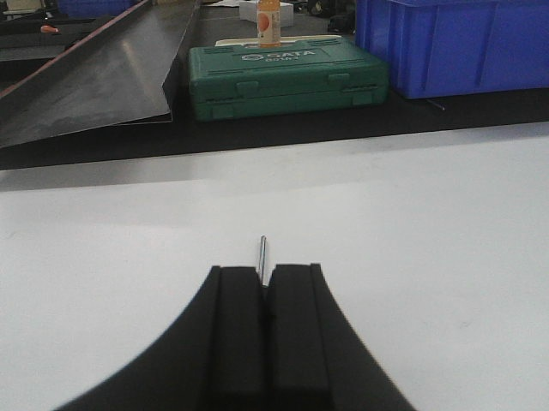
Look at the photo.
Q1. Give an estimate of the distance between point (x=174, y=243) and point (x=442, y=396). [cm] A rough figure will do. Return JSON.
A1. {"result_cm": 31}

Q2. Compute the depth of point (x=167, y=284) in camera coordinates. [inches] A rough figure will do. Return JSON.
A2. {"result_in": 17}

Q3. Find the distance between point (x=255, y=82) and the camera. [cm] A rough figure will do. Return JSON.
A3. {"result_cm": 71}

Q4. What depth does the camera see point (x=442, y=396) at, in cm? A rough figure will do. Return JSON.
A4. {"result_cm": 31}

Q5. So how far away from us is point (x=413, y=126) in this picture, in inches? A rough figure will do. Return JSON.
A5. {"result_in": 29}

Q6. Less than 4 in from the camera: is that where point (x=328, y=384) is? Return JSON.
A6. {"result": true}

